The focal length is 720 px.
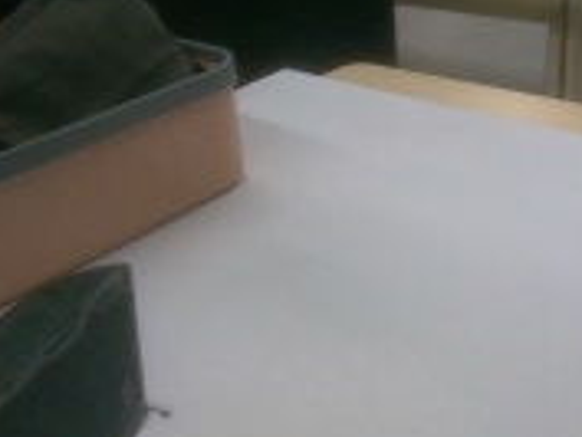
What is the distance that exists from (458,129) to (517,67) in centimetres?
167.1

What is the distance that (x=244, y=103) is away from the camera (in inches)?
26.27

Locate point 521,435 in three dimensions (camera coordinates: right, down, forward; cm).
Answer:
(9.7, 9.1, 28.7)

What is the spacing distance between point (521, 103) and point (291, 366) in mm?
398

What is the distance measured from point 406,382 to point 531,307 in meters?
0.08

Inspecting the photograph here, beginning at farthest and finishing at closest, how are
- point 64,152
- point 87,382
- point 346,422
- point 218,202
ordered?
point 218,202 > point 64,152 > point 346,422 > point 87,382

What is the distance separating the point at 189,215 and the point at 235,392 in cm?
18.1

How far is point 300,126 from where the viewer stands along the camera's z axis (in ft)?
1.98

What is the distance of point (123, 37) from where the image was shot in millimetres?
465

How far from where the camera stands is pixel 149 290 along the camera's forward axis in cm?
42.4

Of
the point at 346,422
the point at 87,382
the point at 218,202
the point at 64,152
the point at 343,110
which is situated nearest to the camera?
the point at 87,382

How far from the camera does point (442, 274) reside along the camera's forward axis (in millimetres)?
393

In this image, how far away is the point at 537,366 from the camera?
1.047 ft

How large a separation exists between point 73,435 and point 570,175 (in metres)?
0.45

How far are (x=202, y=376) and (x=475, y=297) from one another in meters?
0.15

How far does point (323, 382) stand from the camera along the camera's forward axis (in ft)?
1.10

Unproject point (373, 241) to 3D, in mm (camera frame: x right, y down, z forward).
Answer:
(51, 14, 433)

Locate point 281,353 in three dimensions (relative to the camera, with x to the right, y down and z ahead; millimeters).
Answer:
(-4, 68, 359)

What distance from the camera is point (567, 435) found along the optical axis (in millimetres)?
283

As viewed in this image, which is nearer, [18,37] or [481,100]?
[18,37]

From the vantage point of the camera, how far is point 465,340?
0.34 m

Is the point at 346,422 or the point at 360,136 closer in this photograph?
the point at 346,422
